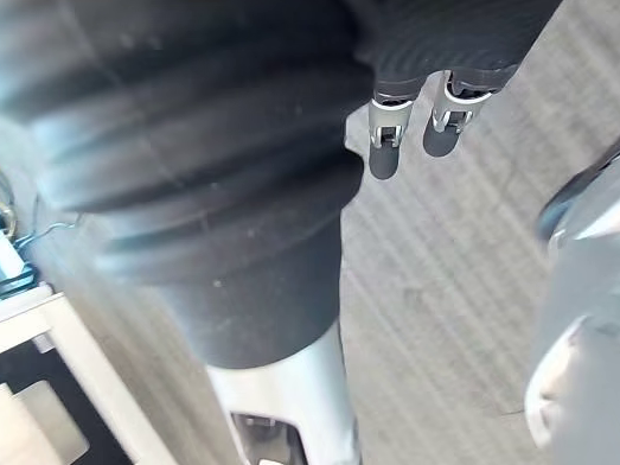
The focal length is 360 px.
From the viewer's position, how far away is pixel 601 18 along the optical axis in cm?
47.2

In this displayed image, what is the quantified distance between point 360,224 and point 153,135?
0.710 m

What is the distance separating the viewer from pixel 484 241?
0.651 meters

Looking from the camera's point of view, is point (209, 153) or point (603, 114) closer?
point (209, 153)

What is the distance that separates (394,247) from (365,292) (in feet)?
0.442

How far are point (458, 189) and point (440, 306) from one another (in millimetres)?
249

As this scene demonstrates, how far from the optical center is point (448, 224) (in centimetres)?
66.7

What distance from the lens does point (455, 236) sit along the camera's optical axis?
2.197ft

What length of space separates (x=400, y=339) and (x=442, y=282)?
0.592ft

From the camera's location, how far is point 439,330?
2.493 ft

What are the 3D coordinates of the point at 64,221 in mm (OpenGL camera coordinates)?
(-868, 40, -1225)

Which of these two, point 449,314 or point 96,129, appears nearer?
point 96,129

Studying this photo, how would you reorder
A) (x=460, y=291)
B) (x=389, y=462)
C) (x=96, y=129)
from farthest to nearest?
(x=389, y=462)
(x=460, y=291)
(x=96, y=129)

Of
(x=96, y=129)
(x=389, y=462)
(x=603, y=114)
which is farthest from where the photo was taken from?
(x=389, y=462)

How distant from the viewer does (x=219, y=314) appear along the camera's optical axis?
6.0 cm

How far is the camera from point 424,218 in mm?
683

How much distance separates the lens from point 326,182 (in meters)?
0.062

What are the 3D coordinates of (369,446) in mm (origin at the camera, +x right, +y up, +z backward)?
(164, -593, -993)

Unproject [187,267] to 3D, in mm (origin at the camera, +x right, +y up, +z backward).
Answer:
(-19, -5, -55)

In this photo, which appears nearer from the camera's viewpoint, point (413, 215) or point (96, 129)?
point (96, 129)

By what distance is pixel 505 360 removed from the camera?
71.5 cm

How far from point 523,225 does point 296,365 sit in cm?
65.3

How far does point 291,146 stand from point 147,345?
1.425 m
